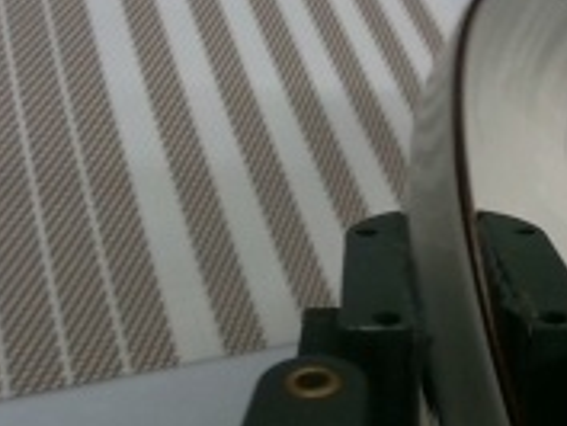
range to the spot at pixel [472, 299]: 77 millimeters
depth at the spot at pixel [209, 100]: 226 millimeters
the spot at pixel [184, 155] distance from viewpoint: 211 millimeters
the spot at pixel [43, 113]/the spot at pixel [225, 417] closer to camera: The spot at pixel [225, 417]
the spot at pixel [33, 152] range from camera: 199 millimeters
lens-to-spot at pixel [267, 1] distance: 262 millimeters
